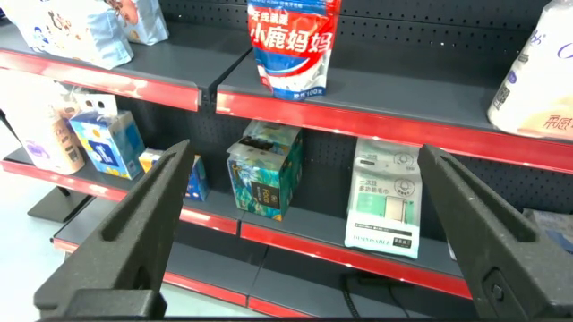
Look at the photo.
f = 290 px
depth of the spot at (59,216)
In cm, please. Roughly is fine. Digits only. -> 133
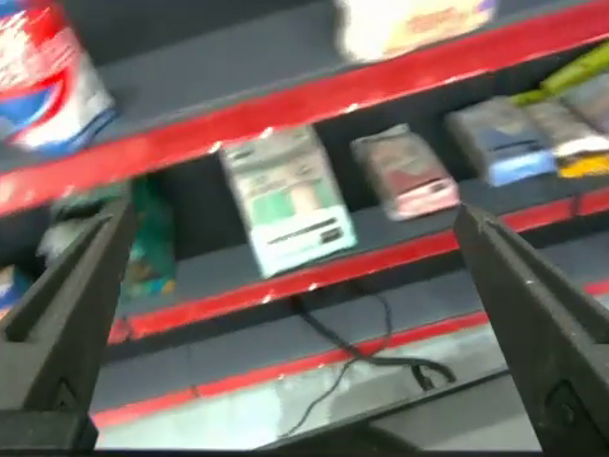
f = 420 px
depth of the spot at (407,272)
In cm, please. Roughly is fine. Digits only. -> 108
